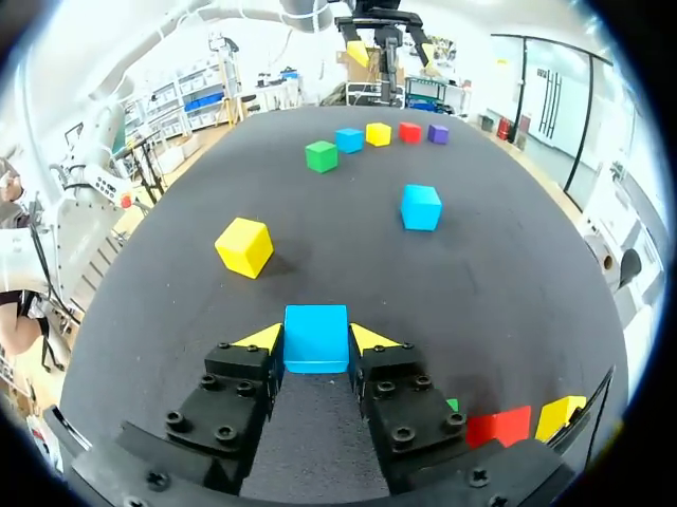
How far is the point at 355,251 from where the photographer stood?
0.589 feet

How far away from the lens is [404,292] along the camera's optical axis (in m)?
0.151

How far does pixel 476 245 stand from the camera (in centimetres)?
17.6

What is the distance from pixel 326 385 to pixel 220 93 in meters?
4.737

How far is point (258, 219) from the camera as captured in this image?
8.53 inches

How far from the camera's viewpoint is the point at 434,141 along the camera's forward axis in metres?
0.355

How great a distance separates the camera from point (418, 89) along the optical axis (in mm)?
3034

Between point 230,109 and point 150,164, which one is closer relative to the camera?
point 150,164

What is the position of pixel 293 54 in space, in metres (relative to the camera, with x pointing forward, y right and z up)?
(2.831, -0.524, 3.361)

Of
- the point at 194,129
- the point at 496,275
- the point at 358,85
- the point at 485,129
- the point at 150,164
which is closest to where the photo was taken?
the point at 496,275

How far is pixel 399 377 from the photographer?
6.3cm

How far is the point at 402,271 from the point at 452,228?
8.1 centimetres

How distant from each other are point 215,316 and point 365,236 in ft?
0.454

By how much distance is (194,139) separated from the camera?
8.561ft

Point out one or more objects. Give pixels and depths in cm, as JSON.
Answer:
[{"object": "small blue cube", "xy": [315, 326], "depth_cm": 9.9}]

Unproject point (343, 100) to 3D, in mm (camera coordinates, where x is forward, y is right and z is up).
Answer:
(3427, 359, 2615)

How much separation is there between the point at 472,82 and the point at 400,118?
4845 millimetres

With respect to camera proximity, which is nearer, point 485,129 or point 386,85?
point 386,85
